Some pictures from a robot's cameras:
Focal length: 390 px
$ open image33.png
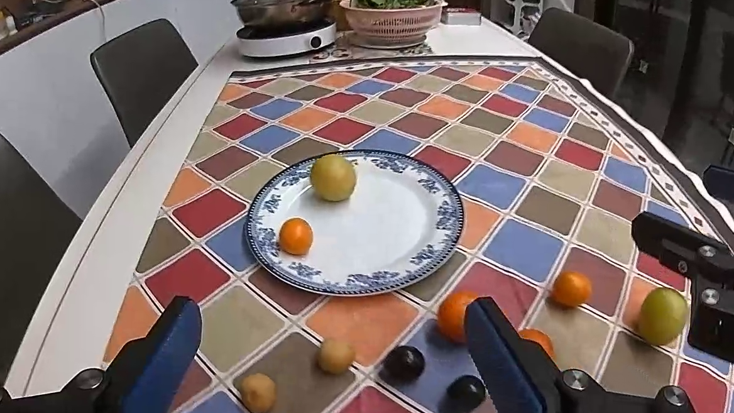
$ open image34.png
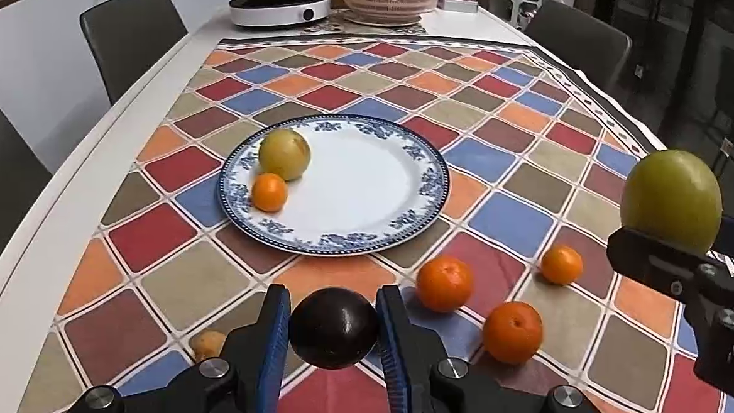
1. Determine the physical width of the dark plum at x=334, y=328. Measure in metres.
About 0.025 m
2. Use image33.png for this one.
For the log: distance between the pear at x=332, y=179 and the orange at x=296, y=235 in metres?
About 0.080 m
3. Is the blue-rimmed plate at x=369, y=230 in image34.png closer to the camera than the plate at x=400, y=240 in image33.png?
Yes
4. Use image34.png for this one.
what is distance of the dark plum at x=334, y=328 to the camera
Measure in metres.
About 0.099 m
